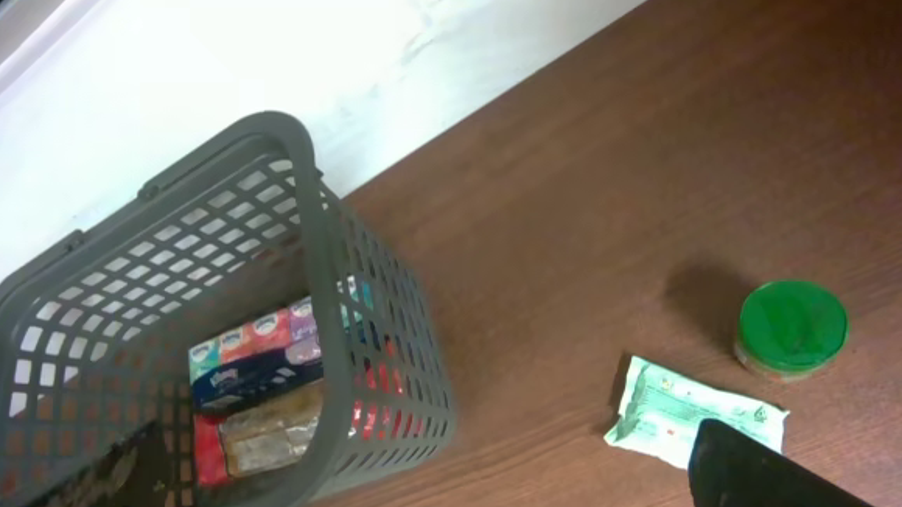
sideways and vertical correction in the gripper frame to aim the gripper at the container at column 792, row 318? 261 millimetres right / 119 millimetres down
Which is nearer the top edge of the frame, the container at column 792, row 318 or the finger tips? the container at column 792, row 318
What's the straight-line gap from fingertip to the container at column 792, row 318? 378 millimetres
